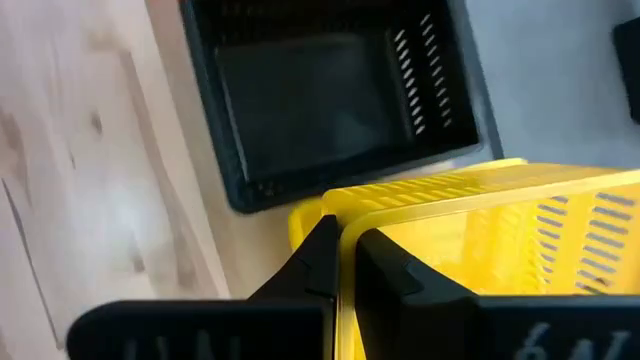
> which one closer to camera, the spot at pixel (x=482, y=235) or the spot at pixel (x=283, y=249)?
the spot at pixel (x=482, y=235)
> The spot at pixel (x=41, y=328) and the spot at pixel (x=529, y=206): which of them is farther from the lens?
the spot at pixel (x=41, y=328)
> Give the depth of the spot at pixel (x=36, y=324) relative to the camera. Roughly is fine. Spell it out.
thirty centimetres
